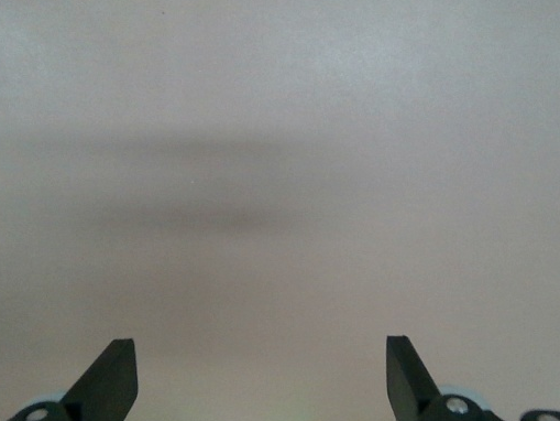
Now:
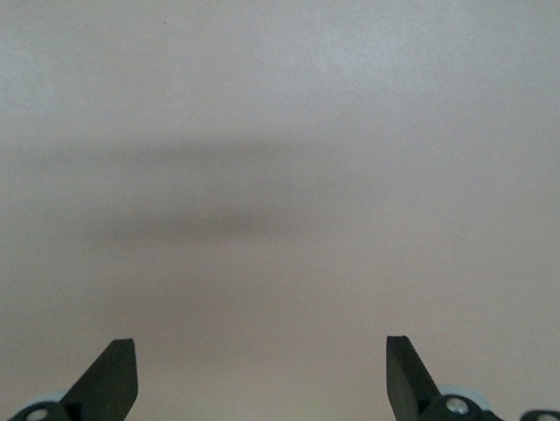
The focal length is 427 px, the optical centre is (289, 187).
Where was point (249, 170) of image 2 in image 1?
[239, 165]
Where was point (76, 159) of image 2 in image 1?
[66, 144]
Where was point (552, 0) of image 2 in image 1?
[550, 14]
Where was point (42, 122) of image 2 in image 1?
[33, 105]
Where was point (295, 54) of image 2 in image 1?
[292, 52]
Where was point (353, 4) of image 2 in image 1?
[353, 6]
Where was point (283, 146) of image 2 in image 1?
[275, 143]
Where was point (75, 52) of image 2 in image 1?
[70, 36]
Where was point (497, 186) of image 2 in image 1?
[486, 195]
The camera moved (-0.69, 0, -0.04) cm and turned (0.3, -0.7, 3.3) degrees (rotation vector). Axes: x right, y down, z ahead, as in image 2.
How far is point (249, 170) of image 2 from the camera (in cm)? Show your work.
Same point in image 1: (239, 165)
Lens distortion: small
With the camera's turn undone = (239, 165) rotated by (-0.3, 0.7, -3.3) degrees = (243, 170)
Shift in x = 243 − 249 = -6 px, too small to triangulate
Estimated depth ≈ 58.8 cm
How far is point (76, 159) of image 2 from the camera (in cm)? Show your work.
Same point in image 1: (66, 144)
Lens distortion: small
With the camera's turn undone = (66, 144) rotated by (-0.3, 0.7, -3.3) degrees = (71, 159)
Shift in x = 71 − 76 = -5 px, too small to triangulate
Estimated depth ≈ 58.8 cm
